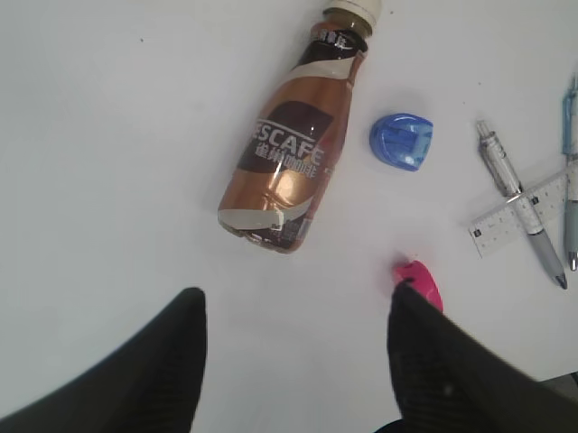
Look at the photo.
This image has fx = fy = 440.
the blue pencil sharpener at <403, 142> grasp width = 4.2 cm
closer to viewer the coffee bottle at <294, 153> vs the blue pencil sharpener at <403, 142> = the coffee bottle
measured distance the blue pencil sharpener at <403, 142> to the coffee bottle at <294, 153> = 9.1 cm
